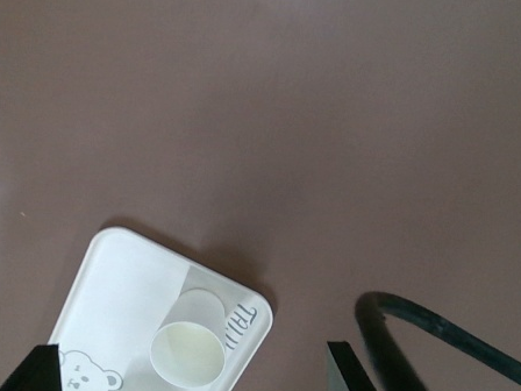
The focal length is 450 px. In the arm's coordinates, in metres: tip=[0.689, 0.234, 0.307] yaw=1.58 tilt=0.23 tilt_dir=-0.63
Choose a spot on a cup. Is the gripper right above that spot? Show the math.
Cup: pixel (187, 349)
Spot straight below the gripper: (251, 153)
Error right in the image ≈ -0.059 m
Error up in the image ≈ -0.193 m
Image right, in the arm's axes = (cos(yaw), sin(yaw)) = (cos(1.58), sin(1.58)) = (-0.009, 1.000)
Image up, in the arm's axes = (-sin(yaw), cos(yaw)) = (-1.000, -0.009)
Move = error right × image right + error up × image up = -0.059 × (-0.009, 1.000) + (-0.193) × (-1.000, -0.009) = (0.194, -0.057) m
New position = tip + move = (0.689, 0.234) + (0.194, -0.057) = (0.883, 0.177) m
Distance to move = √(0.194² + (-0.057)²) = 0.202 m
Lined up (within 0.02 m)? 0.202 ≥ 0.02, so no
